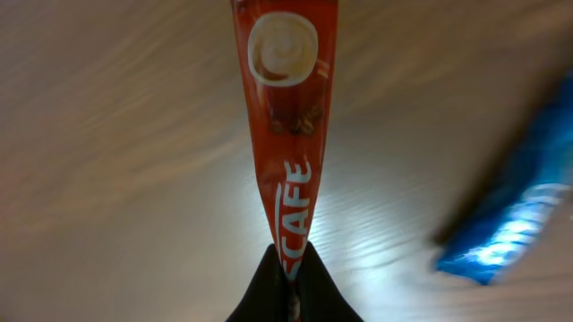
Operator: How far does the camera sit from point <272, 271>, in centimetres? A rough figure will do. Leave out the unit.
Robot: 7
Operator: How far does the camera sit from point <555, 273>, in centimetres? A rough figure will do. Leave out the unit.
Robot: 28
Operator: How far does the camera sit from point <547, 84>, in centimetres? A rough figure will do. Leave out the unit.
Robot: 22
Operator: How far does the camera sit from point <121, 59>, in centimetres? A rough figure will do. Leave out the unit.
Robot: 26
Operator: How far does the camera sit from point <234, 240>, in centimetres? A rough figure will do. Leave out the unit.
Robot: 31
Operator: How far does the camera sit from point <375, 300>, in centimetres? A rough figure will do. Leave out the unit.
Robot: 31
